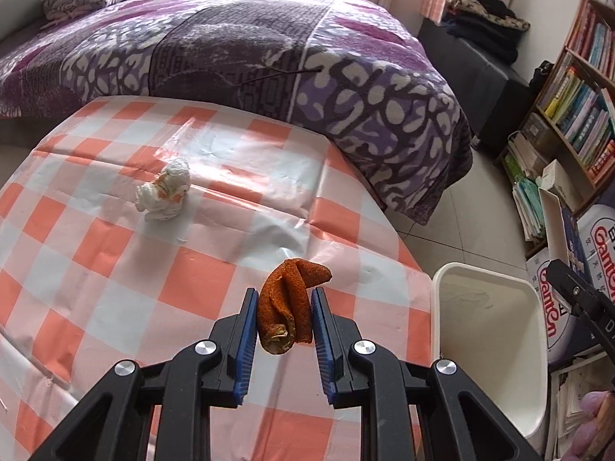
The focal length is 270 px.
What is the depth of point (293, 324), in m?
0.103
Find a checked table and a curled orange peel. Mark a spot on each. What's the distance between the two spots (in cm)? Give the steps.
Checked table: pixel (72, 248), depth ≈ 21.7 cm
Curled orange peel: pixel (291, 300), depth ≈ 10.6 cm
Difference across the image ≈ 22.5 cm
Depth difference = 21.7 - 10.6 = 11.1 cm
Straight-line distance = √(difference across the image² + depth difference²) = √(22.5² + 11.1²) = 25.1 cm
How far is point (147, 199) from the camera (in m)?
0.225
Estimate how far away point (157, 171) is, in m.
0.271
